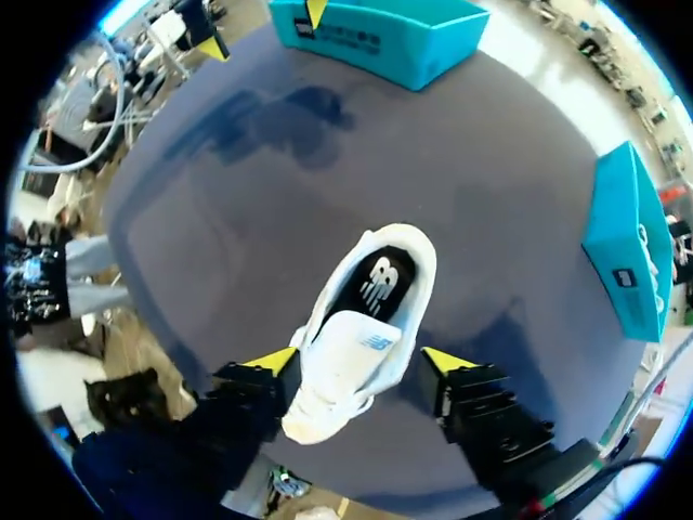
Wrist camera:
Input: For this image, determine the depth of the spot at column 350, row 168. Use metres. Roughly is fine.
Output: 0.29
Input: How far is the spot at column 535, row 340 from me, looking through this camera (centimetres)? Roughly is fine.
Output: 27
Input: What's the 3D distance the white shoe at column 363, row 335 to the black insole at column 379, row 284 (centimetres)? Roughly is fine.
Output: 7
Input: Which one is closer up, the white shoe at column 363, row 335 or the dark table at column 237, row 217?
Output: white shoe
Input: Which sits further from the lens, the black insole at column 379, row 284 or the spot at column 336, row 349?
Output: black insole at column 379, row 284
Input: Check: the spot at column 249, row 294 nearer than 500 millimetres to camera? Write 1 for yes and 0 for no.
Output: 1
